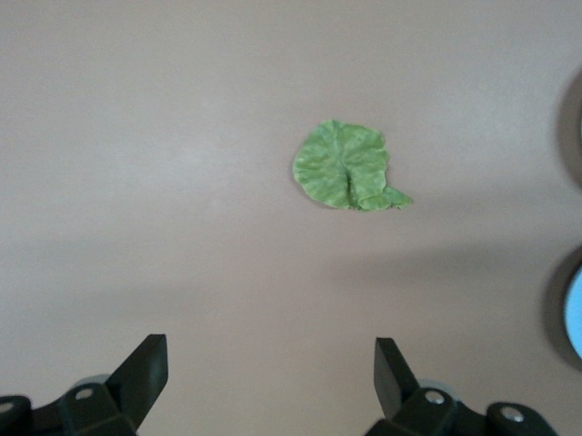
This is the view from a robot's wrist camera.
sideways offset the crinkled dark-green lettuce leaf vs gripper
Probably 6.6 cm to the right.
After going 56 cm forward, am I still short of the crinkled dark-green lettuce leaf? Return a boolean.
False
